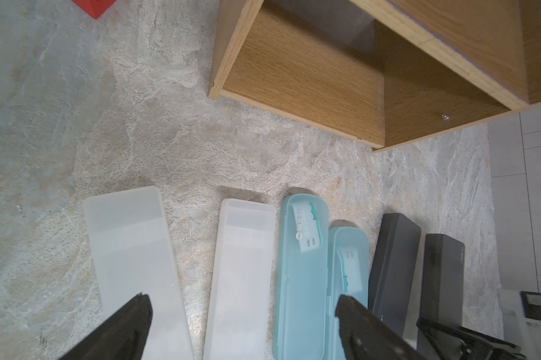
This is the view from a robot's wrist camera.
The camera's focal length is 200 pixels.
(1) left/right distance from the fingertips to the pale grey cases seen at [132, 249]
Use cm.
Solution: left 10.9
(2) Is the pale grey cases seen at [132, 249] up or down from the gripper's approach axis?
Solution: down
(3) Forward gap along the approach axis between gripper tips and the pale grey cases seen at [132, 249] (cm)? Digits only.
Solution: 8.7
